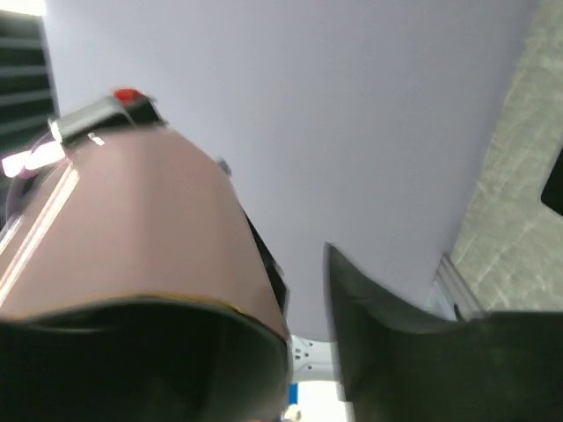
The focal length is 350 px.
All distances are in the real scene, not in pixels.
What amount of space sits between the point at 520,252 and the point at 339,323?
0.54 m

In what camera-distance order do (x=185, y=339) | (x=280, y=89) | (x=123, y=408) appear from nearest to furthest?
(x=123, y=408), (x=185, y=339), (x=280, y=89)

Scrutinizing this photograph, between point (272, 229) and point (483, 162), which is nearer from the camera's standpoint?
point (483, 162)

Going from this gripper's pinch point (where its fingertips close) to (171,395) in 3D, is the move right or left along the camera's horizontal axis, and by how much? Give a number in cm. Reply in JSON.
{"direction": "left", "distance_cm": 2.2}

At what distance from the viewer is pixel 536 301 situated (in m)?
0.48

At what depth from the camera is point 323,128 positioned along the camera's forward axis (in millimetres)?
674

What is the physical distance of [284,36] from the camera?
0.61 m

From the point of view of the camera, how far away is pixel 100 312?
7.5 cm

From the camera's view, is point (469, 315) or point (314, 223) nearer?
point (469, 315)

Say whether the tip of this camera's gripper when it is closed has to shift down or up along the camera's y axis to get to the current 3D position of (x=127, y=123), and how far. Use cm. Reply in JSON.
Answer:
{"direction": "up", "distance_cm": 7.1}

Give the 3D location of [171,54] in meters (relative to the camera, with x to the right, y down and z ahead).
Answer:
(-0.216, -0.289, 0.637)

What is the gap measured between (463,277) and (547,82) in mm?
374

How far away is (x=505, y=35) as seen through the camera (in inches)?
22.98

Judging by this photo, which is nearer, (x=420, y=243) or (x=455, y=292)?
(x=455, y=292)

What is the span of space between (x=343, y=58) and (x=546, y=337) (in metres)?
0.66

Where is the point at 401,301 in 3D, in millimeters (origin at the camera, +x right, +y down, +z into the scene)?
(28, 23, 86)

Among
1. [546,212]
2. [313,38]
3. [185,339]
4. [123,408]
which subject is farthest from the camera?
[313,38]

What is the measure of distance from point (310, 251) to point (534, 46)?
1.811 feet

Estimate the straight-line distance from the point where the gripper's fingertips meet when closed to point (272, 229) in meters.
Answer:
0.63

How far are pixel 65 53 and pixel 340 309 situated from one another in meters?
0.78

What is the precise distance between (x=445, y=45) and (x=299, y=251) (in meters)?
0.50

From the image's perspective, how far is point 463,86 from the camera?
24.51 inches

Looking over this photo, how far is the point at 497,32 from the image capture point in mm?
584

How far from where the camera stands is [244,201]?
2.472 ft

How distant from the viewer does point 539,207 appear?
1.621ft

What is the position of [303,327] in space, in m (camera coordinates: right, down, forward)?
(0.041, 0.304, 0.886)

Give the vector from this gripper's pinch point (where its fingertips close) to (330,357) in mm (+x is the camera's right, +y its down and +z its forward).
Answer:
(69, 206, 371)
